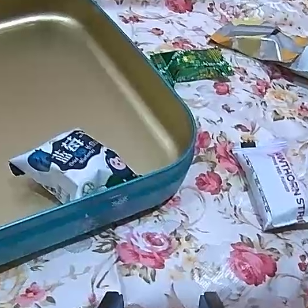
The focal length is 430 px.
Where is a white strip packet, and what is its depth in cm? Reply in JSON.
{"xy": [276, 187], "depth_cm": 24.0}
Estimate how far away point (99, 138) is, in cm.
25.7
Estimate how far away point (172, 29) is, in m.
0.346
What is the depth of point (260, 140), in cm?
27.9
